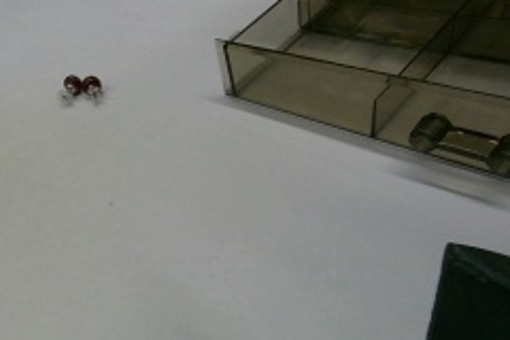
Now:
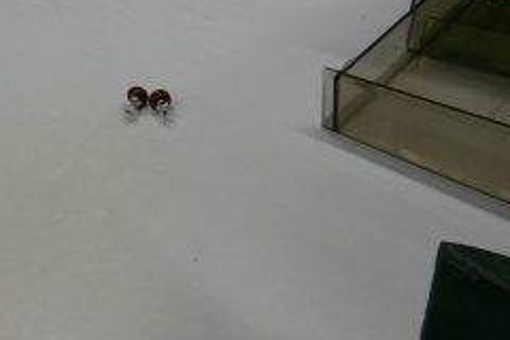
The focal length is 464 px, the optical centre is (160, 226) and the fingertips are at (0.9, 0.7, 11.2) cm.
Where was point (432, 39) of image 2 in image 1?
[321, 17]
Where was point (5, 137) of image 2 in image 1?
out of view
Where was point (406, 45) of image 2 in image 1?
[298, 23]
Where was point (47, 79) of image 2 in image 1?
out of view
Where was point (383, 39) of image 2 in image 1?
[269, 13]
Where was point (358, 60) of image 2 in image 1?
[245, 31]
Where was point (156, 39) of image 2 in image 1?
[93, 39]
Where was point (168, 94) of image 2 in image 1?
[98, 79]
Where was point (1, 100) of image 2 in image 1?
out of view
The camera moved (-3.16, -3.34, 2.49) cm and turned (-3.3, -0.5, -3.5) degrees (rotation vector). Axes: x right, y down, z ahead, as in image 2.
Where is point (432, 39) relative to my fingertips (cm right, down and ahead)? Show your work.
Same point in image 1: (321, 17)
Lens distortion: small
With the camera's turn undone = (321, 17) rotated by (3.3, 0.5, 3.5) degrees = (344, -6)
Parallax in x = 344 - 432 = -88 px
Pixels from centre = 344 - 160 = 184 px
Depth = (focal length · move right - pixels from centre · move ahead) / parallax = (464 · (-3.16) - 184 · 2.49) / (-88) = (-1466.24 - 458.16) / (-88) = -1924.4 / (-88) = 21.9 cm
Right of the camera ≈ 13.0 cm
Down from the camera ≈ -9.0 cm
From the fingertips = (right, down, depth) - fingertips = (13.0, -9.0, 21.9) - (0.9, 0.7, 11.2) = (12.1, -9.7, 10.7) cm
Is that point where the fingertips would close? no
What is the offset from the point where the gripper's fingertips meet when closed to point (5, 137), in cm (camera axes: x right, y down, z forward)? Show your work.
Same point in image 1: out of view, so can't triangulate
Depth ≈ 25.5 cm
Right of the camera = (x - centre x) · depth / focal length = (5 - 160) · 25.5 / 464 = -8.5 cm
Down from the camera = (y - centre y) · depth / focal length = (137 - 226) · 25.5 / 464 = -4.9 cm
From the fingertips = (right, down, depth) - fingertips = (-8.5, -4.9, 25.5) - (0.9, 0.7, 11.2) = (-9.4, -5.6, 14.3) cm
Is that point where the fingertips would close? no
